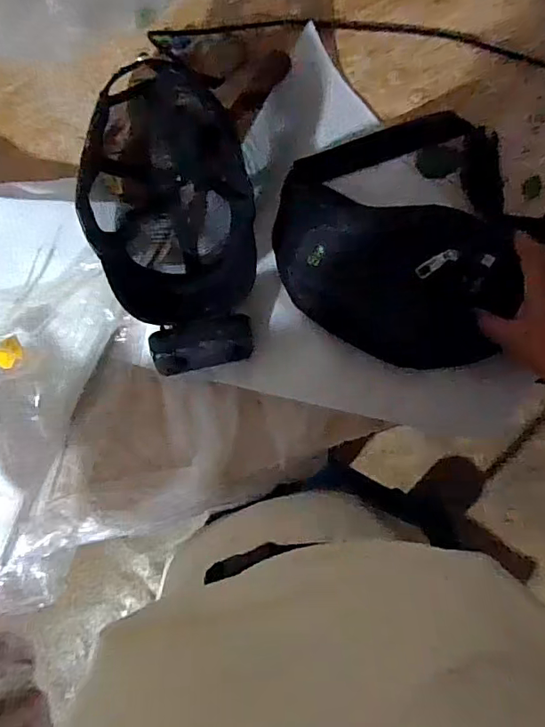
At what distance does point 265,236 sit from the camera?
0.541 metres

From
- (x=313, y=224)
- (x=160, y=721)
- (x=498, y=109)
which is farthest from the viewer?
(x=498, y=109)

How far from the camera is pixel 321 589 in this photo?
0.305 m

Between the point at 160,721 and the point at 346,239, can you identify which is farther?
the point at 346,239

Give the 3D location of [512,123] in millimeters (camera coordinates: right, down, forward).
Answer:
(255, -259, 553)

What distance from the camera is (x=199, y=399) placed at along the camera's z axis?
0.533 m

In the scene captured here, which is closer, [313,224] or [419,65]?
[313,224]

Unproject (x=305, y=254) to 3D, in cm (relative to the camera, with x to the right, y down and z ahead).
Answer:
(3.2, -11.1, 51.3)

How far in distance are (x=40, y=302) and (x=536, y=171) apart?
1.788 feet

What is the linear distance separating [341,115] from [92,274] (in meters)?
0.317

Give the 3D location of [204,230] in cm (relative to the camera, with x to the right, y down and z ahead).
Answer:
(-7.3, -14.1, 52.9)

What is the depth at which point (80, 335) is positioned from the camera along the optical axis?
1.598 feet

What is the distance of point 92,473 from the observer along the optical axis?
549mm

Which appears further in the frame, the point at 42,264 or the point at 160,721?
the point at 42,264

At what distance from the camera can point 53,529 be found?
542 millimetres

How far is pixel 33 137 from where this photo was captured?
1.873 ft

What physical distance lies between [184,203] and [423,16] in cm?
34.3

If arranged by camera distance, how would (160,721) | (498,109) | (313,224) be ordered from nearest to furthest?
(160,721), (313,224), (498,109)

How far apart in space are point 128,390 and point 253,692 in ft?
1.134

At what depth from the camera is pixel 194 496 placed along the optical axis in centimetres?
51.9

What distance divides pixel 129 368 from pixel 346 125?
0.353m

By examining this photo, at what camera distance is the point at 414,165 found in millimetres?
555

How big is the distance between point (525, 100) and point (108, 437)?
0.575 meters
